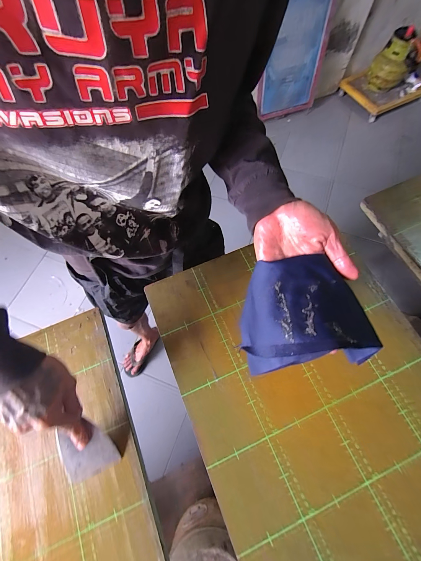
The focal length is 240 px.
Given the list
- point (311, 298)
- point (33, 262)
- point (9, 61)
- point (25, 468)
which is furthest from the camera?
point (33, 262)

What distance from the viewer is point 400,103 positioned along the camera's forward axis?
1710mm

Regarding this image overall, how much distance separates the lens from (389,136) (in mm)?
1664

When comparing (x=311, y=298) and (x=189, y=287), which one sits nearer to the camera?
(x=311, y=298)

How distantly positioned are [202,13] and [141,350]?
1.200 metres

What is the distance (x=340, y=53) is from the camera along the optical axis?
5.104 ft

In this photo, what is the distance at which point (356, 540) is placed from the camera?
0.311 m

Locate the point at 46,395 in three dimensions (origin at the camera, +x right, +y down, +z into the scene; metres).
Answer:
(-0.189, 0.131, 0.277)

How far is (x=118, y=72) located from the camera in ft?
0.575

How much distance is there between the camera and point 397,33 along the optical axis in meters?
1.474

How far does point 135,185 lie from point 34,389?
0.256m

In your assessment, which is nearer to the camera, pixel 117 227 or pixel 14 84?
pixel 14 84

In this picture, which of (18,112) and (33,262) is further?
(33,262)

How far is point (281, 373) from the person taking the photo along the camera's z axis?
1.295ft

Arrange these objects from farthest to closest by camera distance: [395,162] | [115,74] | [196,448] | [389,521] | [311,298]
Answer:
1. [395,162]
2. [196,448]
3. [389,521]
4. [311,298]
5. [115,74]

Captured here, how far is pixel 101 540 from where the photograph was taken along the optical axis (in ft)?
1.045

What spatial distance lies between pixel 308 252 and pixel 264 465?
30.6cm

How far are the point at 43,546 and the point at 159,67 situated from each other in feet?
1.836

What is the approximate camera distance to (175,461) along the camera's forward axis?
0.917m

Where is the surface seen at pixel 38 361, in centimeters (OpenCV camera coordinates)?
(-19.9, 9.3, 27.8)

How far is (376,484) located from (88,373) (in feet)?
1.494

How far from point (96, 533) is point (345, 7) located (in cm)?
233.3

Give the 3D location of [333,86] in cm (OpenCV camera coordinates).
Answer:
(89.7, -141.3, 175.8)
